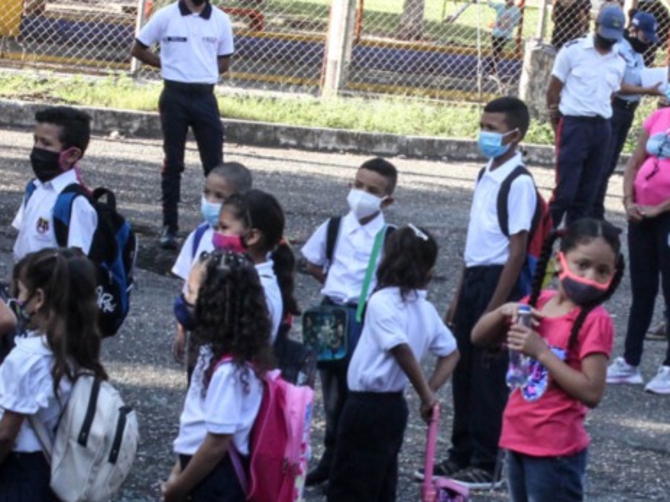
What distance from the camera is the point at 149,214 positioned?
25482 mm

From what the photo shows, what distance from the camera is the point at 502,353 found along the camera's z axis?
14343mm

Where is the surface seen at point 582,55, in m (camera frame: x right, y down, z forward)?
(1.45, -1.14, 20.33)

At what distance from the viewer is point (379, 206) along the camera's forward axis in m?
13.9

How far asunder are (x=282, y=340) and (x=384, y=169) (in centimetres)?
196

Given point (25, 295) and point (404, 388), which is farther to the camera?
point (404, 388)

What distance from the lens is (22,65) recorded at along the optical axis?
38.8m

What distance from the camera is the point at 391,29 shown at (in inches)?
1814

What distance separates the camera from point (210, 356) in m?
10.1

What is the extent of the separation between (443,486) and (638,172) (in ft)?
21.5

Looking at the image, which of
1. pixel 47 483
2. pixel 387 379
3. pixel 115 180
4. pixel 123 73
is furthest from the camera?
pixel 123 73

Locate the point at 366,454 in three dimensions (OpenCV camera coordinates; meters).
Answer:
(0.11, 0.71, 12.12)

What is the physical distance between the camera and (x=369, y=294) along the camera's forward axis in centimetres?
1296

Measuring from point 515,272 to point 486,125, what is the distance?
779 mm

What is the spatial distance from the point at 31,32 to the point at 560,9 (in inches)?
285

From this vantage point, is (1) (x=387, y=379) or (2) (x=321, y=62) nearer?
(1) (x=387, y=379)

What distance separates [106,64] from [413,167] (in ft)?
25.5

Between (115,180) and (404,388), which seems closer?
(404,388)

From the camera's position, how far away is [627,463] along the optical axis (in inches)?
645

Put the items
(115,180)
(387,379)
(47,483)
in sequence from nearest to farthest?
1. (47,483)
2. (387,379)
3. (115,180)

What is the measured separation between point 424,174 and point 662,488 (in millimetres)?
17295

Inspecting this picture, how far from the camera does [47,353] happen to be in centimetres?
973

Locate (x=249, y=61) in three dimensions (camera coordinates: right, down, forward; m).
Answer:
(-1.03, -2.29, 42.30)
